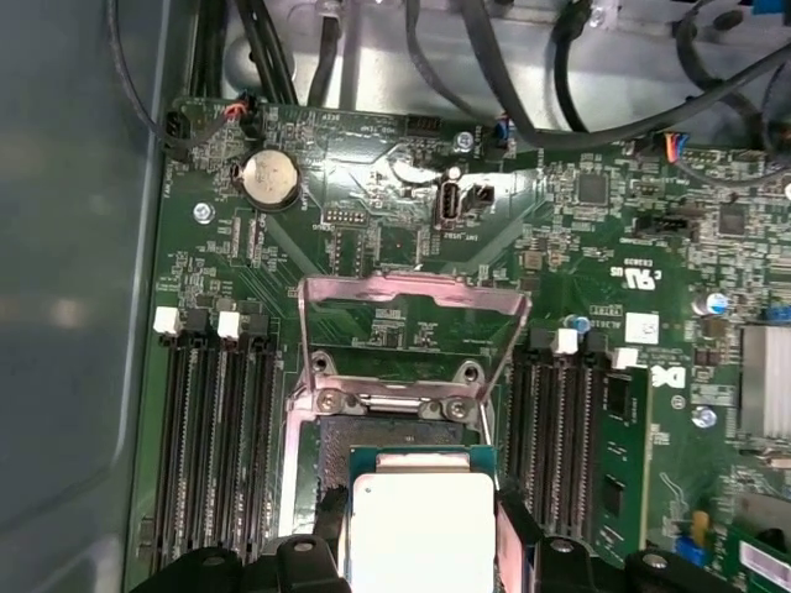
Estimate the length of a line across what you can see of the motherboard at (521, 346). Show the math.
True span: about 22.7 cm
Opposite edges: (147, 346), (743, 346)
Apparent span = 743 - 147 = 596 px
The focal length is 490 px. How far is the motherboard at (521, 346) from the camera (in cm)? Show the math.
Depth = focal length * true span / apparent span = 490 * 22.7 / 596 = 18.7 cm
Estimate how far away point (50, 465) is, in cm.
13.0
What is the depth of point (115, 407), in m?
0.164
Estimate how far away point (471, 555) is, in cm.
14.6
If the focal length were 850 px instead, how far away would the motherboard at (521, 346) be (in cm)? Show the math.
Depth = focal length * true span / apparent span = 850 * 22.7 / 596 = 32.4 cm
